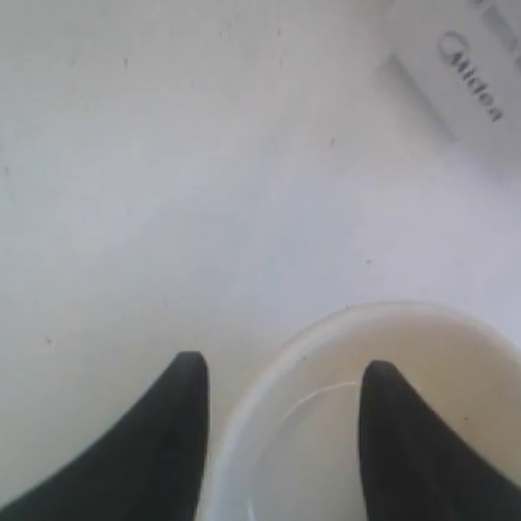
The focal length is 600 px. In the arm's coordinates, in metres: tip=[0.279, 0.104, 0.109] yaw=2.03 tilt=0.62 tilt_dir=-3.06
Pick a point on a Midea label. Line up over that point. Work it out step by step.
Midea label: pixel (471, 76)
Going straight down, the gripper lands at: (219, 420)
Gap right in the picture ≈ 0.080 m
Gap up in the picture ≈ 0.123 m
Picture right, in the arm's axes = (cos(yaw), sin(yaw)) = (cos(2.03), sin(2.03)) = (-0.443, 0.896)
Picture up, in the arm's axes = (-sin(yaw), cos(yaw)) = (-0.896, -0.443)
Move = gap right × picture right + gap up × picture up = 0.080 × (-0.443, 0.896) + 0.123 × (-0.896, -0.443) = (-0.146, 0.017) m
Goal = tip + move = (0.279, 0.104) + (-0.146, 0.017) = (0.133, 0.121) m
Length of the move = √((-0.146)² + 0.017²) = 0.147 m
Lined up already (within 0.02 m)? 0.147 ≥ 0.02, so no
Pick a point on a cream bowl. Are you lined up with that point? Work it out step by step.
Cream bowl: pixel (458, 404)
Going straight down, the gripper lands at: (219, 420)
Gap right in the picture ≈ 0.087 m
Gap up in the picture ≈ 0.006 m
Picture right, in the arm's axes = (cos(yaw), sin(yaw)) = (cos(2.03), sin(2.03)) = (-0.443, 0.896)
Picture up, in the arm's axes = (-sin(yaw), cos(yaw)) = (-0.896, -0.443)
Move = gap right × picture right + gap up × picture up = 0.087 × (-0.443, 0.896) + 0.006 × (-0.896, -0.443) = (-0.044, 0.075) m
Goal = tip + move = (0.279, 0.104) + (-0.044, 0.075) = (0.235, 0.179) m
Length of the move = √((-0.044)² + 0.075²) = 0.087 m
Lined up (within 0.02 m)? 0.087 ≥ 0.02, so no
